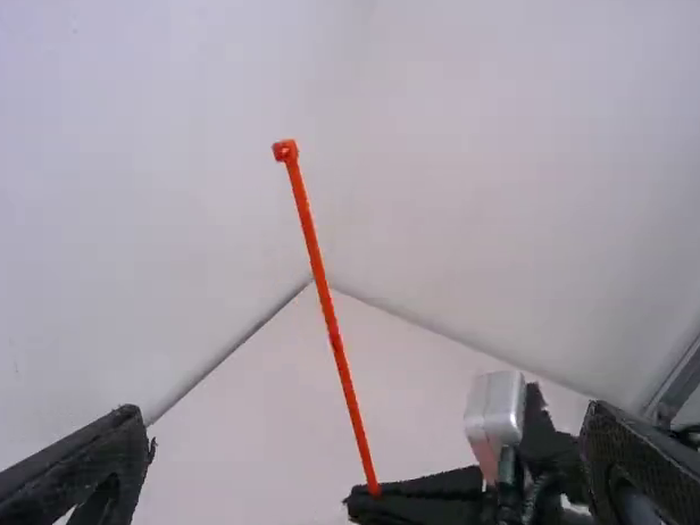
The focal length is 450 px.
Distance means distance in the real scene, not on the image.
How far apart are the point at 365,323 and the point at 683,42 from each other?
0.753m

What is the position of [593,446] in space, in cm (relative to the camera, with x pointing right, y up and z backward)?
(5.0, -3.7, -8.8)

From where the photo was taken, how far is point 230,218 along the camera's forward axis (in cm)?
64.7

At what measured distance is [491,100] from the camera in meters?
0.828

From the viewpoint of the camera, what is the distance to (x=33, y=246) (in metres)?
0.372

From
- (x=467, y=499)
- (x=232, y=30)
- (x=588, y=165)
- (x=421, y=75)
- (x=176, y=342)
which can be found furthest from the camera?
(x=421, y=75)

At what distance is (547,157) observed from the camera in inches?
32.49

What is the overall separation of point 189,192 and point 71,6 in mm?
231

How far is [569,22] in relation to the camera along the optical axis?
744 mm

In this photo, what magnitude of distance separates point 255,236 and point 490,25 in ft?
1.848

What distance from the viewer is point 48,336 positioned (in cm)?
41.8

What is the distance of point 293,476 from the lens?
23.25 inches

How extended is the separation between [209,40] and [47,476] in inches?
19.95

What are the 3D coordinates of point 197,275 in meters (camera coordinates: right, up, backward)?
(-0.211, -0.018, -0.619)

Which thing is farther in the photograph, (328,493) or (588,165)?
(588,165)

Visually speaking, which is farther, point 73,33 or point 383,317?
point 383,317

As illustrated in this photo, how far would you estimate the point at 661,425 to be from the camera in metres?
0.813

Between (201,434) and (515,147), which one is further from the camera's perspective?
(515,147)

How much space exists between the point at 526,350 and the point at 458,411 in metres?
0.270

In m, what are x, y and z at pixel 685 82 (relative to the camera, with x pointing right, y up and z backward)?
(0.555, 0.298, -0.713)

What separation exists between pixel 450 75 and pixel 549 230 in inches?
14.04

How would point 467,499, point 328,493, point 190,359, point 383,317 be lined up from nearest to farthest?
point 467,499 → point 328,493 → point 190,359 → point 383,317

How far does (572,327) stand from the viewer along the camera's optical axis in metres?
0.910
